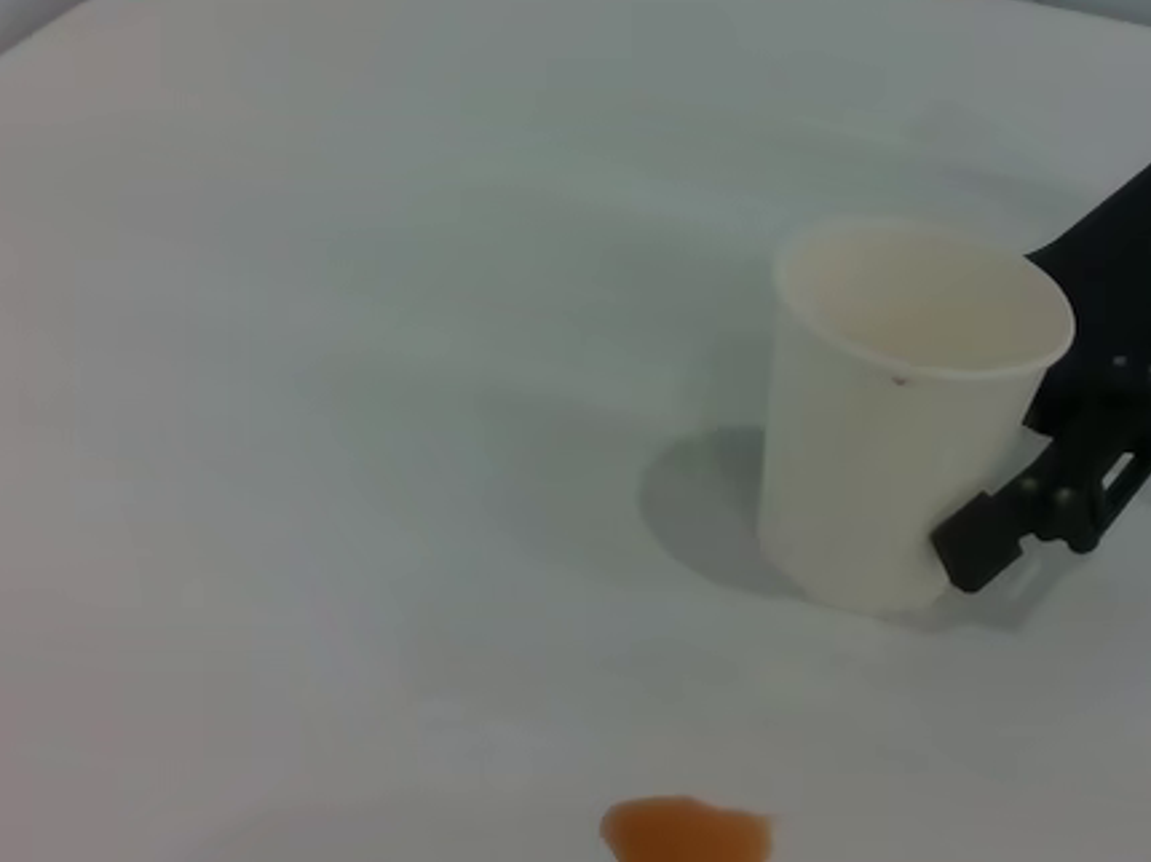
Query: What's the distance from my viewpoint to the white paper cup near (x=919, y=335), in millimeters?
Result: 410 millimeters
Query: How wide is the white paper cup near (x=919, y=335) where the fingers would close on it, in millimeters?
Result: 58 millimeters
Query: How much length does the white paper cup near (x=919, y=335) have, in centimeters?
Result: 9.8 centimeters
